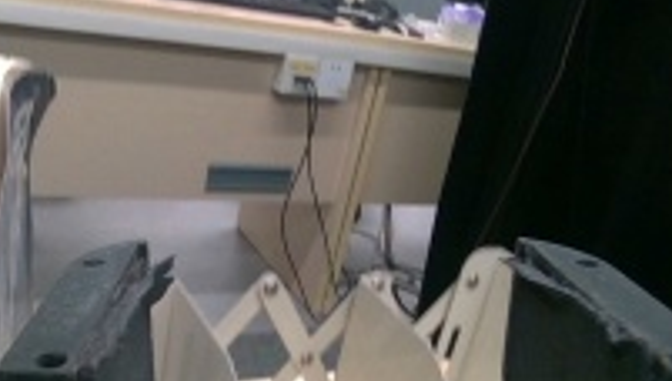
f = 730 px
the spot at (155, 165) depth:
5.2 ft
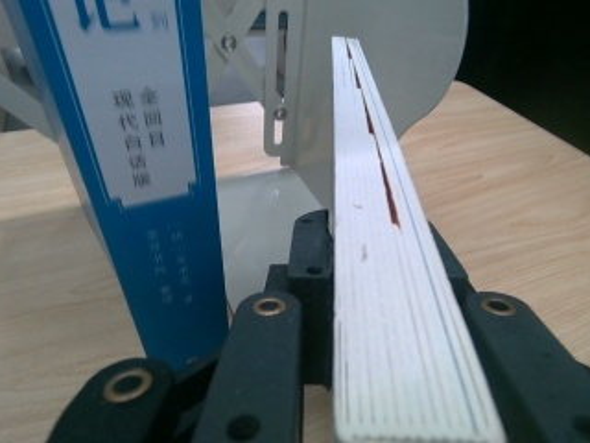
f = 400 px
the blue book at (142, 139) depth:
0.3 ft
